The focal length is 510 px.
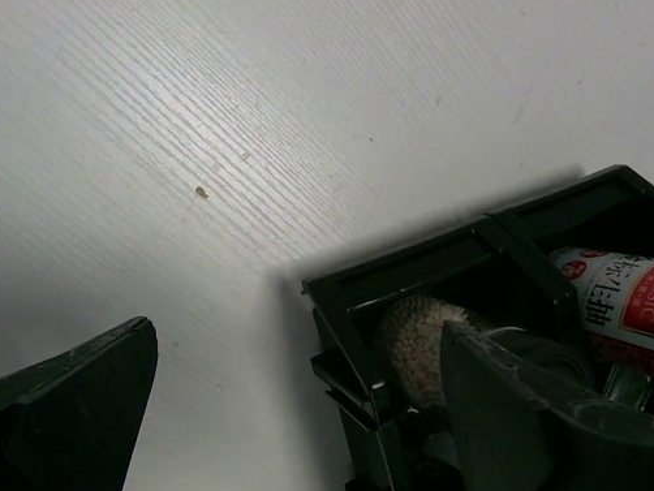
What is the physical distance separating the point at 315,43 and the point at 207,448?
0.227 meters

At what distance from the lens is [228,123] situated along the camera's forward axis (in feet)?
0.854

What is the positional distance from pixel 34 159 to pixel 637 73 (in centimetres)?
40.2

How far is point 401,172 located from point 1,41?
20.8cm

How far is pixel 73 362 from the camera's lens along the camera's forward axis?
4.03 inches

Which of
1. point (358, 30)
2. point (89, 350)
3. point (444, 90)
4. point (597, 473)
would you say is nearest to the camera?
point (597, 473)

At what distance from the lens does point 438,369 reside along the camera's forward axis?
257 mm

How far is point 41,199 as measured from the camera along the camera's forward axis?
0.228 metres

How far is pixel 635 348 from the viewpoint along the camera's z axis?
0.859ft

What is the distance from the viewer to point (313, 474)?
30.5 cm

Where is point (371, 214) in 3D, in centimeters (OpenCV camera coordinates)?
(2.6, -1.8, 30.2)

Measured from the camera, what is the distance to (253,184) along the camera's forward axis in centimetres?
26.9

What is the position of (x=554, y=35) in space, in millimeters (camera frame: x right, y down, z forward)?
(150, -138, 345)

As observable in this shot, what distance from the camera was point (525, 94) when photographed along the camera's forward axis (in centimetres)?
34.1

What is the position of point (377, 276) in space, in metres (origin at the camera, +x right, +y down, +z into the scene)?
(0.026, 0.016, 0.267)

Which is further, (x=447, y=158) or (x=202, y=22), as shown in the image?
(x=447, y=158)

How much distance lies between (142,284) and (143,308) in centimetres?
1.2

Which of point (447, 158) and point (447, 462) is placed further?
point (447, 158)

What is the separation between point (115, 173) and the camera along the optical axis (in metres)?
0.240

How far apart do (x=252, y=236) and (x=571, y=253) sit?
0.197 meters

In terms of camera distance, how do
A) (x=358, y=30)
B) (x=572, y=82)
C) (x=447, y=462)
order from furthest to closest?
(x=572, y=82) > (x=358, y=30) > (x=447, y=462)

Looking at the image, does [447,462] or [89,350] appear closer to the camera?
[89,350]

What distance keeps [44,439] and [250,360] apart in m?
0.196
